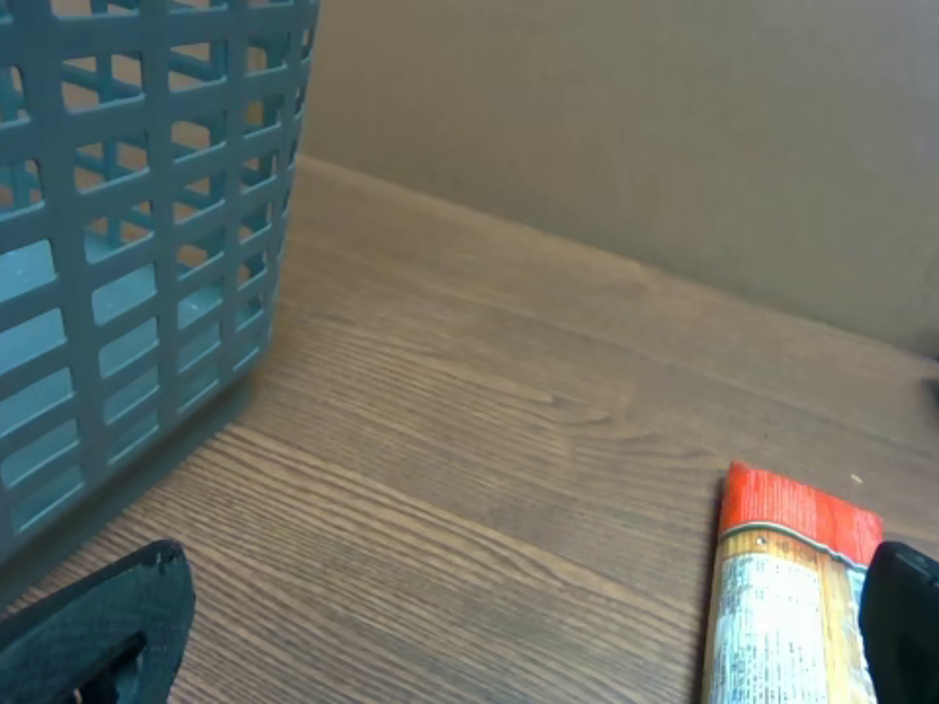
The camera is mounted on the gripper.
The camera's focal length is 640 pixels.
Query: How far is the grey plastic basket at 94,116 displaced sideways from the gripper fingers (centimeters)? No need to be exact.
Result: Left: 11 cm.
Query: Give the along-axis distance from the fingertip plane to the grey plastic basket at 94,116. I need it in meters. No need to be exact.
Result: 0.11 m.
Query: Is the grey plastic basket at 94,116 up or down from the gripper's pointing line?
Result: Up.
